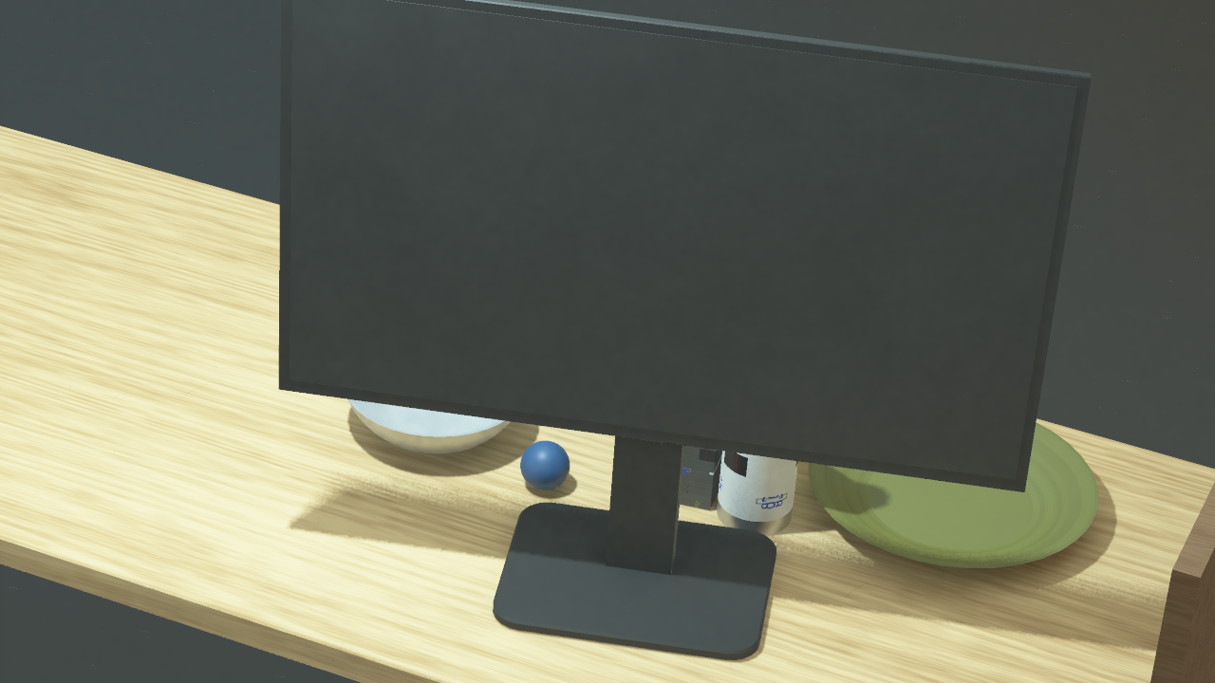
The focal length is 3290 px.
[request] Along the viewing direction, how far away is the ball @ [545, 465], in m?
[reply] ~2.80 m.
[request] Let me know the depth of the spot at pixel [1060, 418]. Use m.
[reply] ~4.14 m.
[request] How far does the camera sit from the spot at pixel [1053, 496], in m?
[reply] ~2.85 m.
[request] Okay, the monitor @ [669, 267] versus the spot at pixel [1074, 424]: which one's closer to the camera?
[reply] The monitor @ [669, 267].
[request] What's the straight distance from the spot at pixel [1060, 418] over to the spot at pixel [1053, 496], in m?
[reply] ~1.30 m.
[request] Roughly how much farther back than the spot at pixel [764, 262] is the spot at pixel [1080, 313], in m?
[reply] ~1.82 m.
